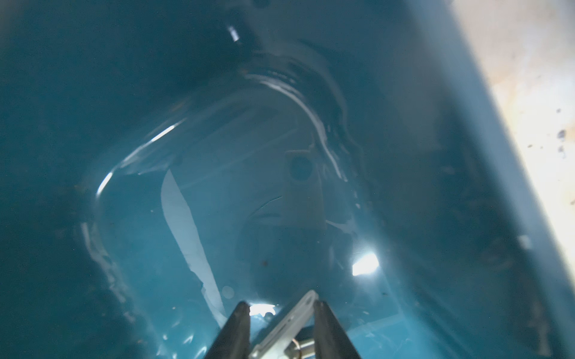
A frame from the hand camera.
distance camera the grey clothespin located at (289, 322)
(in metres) 0.104 metres
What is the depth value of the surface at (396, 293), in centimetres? 10.3 centimetres
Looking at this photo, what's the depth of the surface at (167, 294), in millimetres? 114 millimetres
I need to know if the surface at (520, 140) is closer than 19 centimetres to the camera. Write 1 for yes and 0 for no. 1
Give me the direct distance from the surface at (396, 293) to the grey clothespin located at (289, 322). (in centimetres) 5.7 centimetres
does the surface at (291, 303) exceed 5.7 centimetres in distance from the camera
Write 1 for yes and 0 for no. 1
